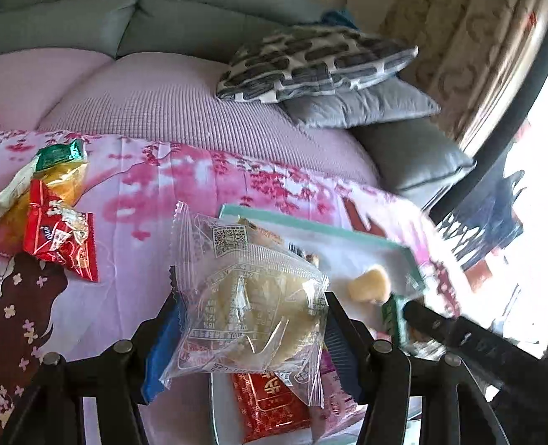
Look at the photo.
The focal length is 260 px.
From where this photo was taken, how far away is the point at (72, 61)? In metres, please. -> ~0.447 metres.
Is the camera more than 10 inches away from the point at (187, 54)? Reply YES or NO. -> YES.
